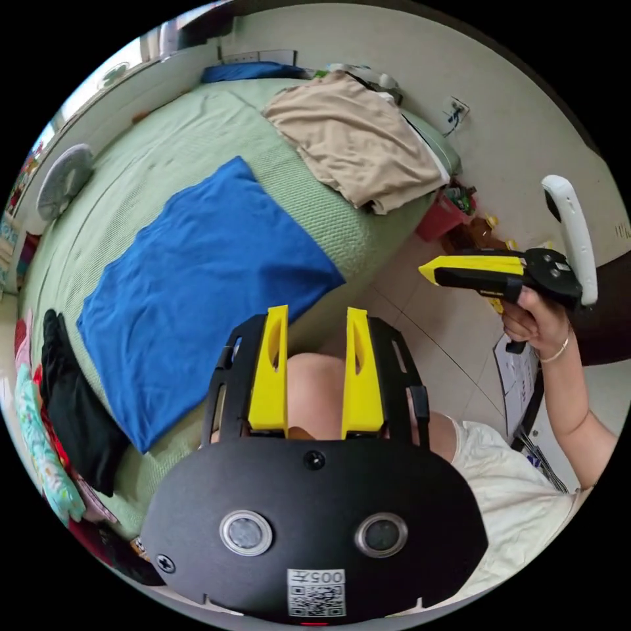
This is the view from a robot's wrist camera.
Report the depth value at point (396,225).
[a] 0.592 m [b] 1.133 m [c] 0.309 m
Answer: c
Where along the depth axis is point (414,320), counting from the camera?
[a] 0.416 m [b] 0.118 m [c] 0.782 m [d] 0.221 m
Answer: c
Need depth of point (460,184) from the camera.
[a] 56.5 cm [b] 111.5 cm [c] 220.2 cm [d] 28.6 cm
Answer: a
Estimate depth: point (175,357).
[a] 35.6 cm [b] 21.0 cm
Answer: b
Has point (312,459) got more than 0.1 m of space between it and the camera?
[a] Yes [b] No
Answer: b
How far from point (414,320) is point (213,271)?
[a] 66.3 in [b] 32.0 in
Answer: b
